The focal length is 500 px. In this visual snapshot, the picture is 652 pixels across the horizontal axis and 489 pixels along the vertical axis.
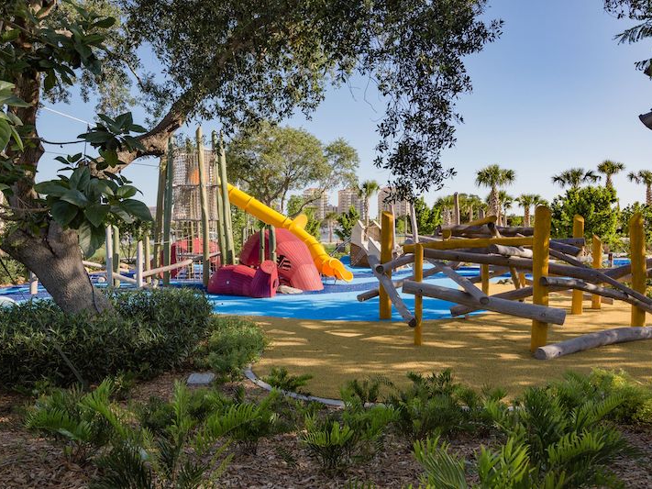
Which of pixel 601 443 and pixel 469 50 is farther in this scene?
pixel 469 50

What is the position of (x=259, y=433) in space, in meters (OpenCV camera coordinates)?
(-0.46, 1.28, 3.37)

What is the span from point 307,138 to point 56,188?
3110cm

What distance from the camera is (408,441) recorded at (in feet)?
12.3

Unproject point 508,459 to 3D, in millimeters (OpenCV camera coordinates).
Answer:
(754, 888, 2089)

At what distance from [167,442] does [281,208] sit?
1252 inches

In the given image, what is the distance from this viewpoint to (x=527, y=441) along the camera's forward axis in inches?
119

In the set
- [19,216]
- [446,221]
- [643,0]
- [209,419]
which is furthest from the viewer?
[446,221]

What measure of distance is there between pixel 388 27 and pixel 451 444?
4583 mm

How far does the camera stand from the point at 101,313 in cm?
642

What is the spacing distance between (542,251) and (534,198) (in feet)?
120

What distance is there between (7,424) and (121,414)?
5.70 ft

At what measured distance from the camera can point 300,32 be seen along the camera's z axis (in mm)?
6563

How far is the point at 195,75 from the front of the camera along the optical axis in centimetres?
627

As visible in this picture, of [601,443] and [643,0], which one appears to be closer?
[601,443]

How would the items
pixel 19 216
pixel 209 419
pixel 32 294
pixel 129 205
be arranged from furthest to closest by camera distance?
pixel 32 294, pixel 19 216, pixel 209 419, pixel 129 205

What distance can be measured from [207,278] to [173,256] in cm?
405

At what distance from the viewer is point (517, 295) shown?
9.28 m

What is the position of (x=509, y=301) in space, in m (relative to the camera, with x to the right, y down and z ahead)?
(2.68, 0.83, 7.38)

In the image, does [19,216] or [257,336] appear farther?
[257,336]

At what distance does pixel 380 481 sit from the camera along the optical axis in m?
3.10

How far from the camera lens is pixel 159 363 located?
6011mm

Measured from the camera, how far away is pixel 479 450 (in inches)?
142
